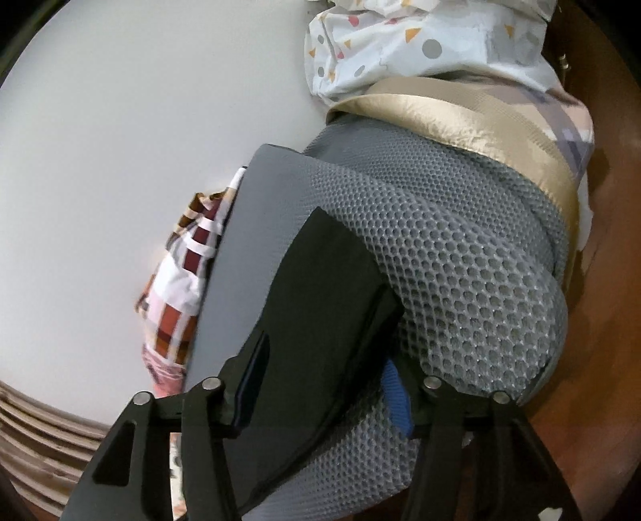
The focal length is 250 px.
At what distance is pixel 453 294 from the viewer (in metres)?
0.093

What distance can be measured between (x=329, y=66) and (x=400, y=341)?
0.574m

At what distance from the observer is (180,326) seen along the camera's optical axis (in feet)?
1.779

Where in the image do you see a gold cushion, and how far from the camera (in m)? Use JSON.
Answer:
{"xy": [460, 116], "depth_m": 0.160}

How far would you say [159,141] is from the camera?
47.2 centimetres

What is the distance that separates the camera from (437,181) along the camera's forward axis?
185mm

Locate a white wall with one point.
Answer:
(120, 160)

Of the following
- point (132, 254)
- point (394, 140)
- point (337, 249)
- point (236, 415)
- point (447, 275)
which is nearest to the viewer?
point (236, 415)

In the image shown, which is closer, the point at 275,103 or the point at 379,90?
the point at 379,90

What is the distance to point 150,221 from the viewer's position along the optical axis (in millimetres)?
560

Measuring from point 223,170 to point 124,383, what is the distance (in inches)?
39.40

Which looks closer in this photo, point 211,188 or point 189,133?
point 189,133

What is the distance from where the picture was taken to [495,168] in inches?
5.80

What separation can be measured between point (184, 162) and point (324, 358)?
0.638 m

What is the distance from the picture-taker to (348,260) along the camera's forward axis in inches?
5.54

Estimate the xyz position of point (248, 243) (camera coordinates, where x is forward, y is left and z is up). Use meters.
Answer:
(0.334, 0.103, 0.042)

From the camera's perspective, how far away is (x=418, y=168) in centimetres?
20.1

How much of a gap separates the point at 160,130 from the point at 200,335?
0.532 metres

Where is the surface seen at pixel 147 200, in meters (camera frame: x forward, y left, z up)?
(0.533, 0.475, 0.200)
